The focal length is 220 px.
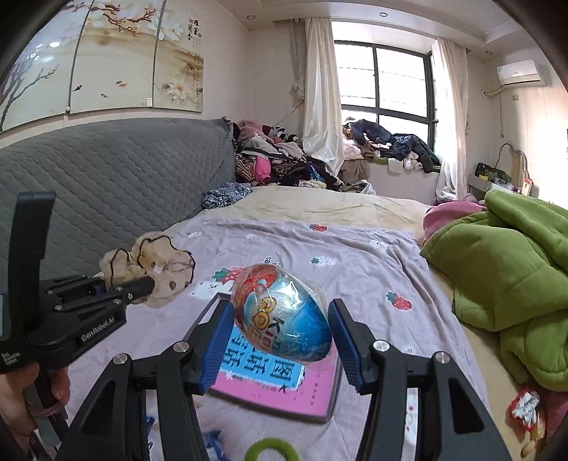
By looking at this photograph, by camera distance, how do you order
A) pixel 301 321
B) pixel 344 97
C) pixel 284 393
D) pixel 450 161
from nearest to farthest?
1. pixel 301 321
2. pixel 284 393
3. pixel 450 161
4. pixel 344 97

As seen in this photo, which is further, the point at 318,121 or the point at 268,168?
the point at 318,121

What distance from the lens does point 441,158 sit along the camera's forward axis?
84.59 inches

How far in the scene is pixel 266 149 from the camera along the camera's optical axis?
1.785 m

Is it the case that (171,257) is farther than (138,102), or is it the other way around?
(138,102)

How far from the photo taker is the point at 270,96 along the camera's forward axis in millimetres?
2228

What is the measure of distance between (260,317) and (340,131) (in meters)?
2.529

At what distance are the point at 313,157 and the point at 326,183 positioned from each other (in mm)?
317

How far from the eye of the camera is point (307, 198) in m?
1.343

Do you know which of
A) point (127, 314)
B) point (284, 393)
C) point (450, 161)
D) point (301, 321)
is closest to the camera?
point (301, 321)

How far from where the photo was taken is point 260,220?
97.4 centimetres

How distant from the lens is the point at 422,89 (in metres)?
2.135

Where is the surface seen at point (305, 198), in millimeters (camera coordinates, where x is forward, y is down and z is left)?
(1345, -310, -144)

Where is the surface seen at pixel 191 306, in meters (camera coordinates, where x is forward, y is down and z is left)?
(0.494, 0.146, 0.224)

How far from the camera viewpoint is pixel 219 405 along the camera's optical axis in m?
0.283

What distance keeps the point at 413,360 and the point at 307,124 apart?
99.86 inches

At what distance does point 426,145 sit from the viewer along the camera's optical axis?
221.7cm

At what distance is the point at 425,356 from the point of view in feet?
1.092

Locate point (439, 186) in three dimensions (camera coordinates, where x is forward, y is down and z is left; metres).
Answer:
(2.179, -0.793, -2.019)

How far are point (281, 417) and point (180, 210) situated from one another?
1.107 m

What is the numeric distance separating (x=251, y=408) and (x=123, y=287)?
0.910 feet

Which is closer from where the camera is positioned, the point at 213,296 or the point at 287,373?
the point at 287,373

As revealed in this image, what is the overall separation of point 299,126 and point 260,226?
6.533 ft
